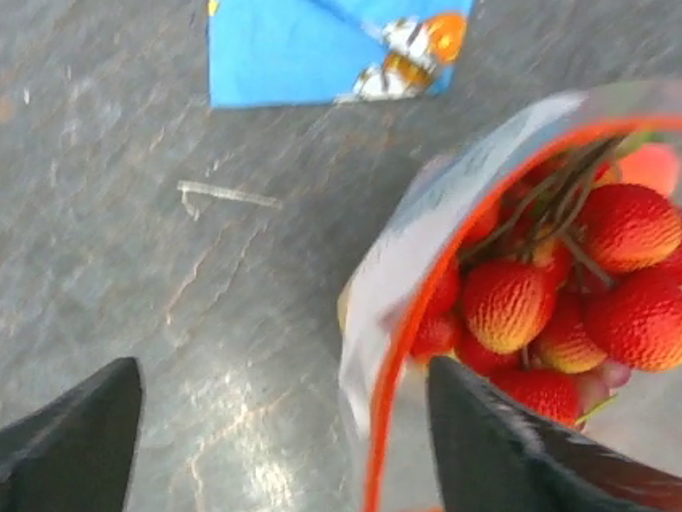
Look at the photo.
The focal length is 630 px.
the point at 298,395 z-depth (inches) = 15.3
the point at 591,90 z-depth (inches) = 16.2
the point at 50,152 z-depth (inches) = 15.9
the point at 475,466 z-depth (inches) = 4.2
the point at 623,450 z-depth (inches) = 15.3
